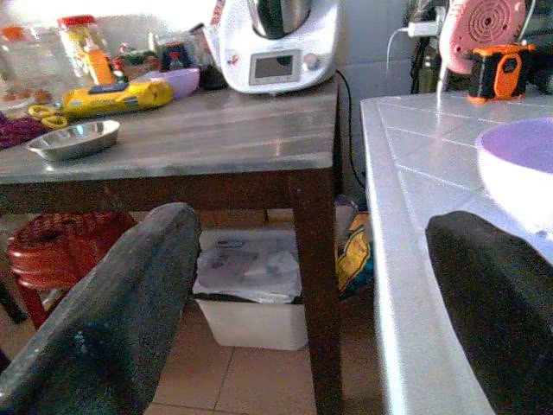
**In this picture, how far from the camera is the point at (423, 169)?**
Approximately 38.8 cm.

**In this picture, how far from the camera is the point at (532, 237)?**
Approximately 25.3 cm.

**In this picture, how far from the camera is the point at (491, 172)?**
Approximately 24.8 cm.

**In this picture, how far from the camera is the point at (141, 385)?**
Approximately 6.6 cm.

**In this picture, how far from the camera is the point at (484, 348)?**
Approximately 7.6 cm.

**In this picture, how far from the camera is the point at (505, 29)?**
Approximately 60.1 cm.

